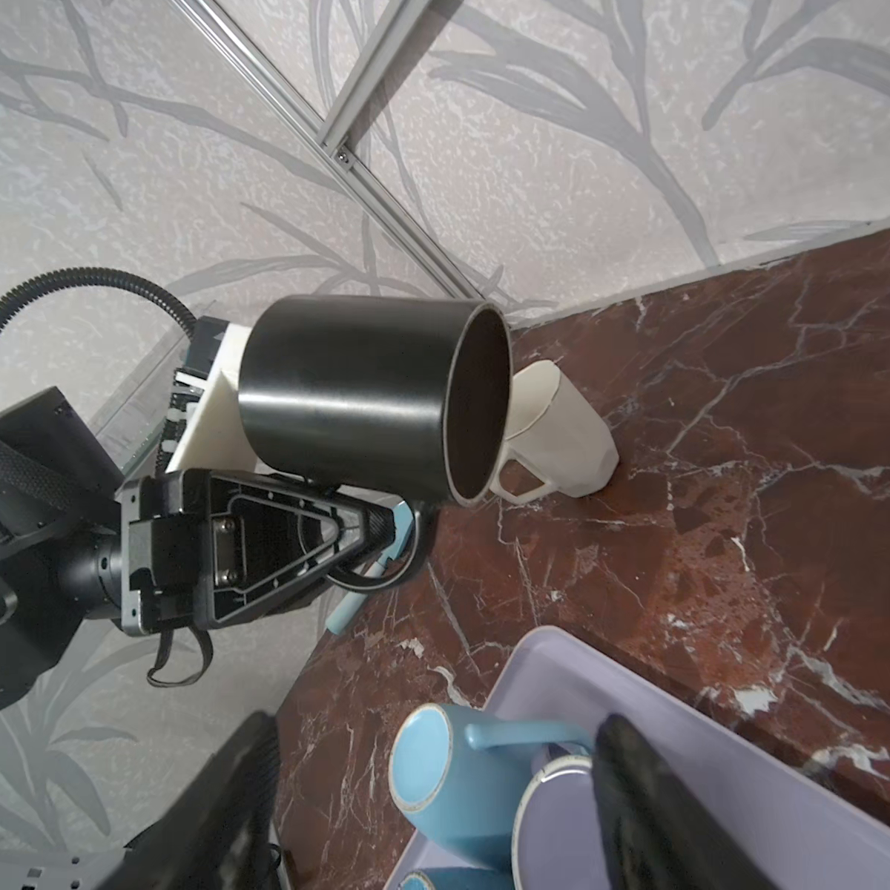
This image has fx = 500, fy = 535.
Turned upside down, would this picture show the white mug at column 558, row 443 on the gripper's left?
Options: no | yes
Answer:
yes
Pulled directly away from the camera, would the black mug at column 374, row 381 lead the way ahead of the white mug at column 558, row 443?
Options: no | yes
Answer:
no
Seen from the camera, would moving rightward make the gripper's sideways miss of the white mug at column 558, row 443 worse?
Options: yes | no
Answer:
no
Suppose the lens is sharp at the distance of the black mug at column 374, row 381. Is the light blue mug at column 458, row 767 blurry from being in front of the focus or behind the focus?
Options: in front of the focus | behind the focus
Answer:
behind the focus
